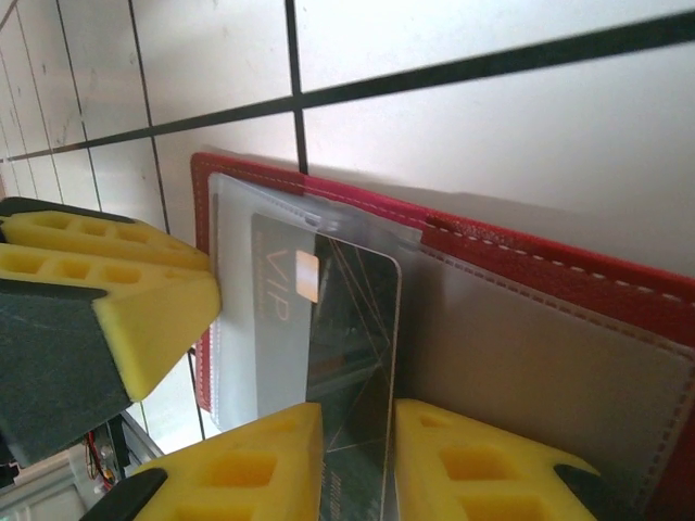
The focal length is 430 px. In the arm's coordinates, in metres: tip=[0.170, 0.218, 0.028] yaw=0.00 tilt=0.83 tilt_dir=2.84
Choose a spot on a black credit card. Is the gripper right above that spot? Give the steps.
Black credit card: pixel (352, 358)
Where the gripper would land: (357, 423)
Offset right in the picture ≈ -0.002 m
Offset up in the picture ≈ 0.015 m
Picture right, in the arm's axes = (cos(yaw), sin(yaw)) = (cos(0.00), sin(0.00)) = (1.000, 0.000)
Picture up, in the arm's axes = (-sin(yaw), cos(yaw)) = (0.000, 1.000)
Move = offset right × picture right + offset up × picture up = -0.002 × (1.000, 0.000) + 0.015 × (0.000, 1.000) = (-0.002, 0.015) m
Goal = tip + move = (0.170, 0.218) + (-0.002, 0.015) = (0.168, 0.233) m
Length of the move = √((-0.002)² + 0.015²) = 0.015 m
Lined up (within 0.02 m)? 0.015 < 0.02, so yes
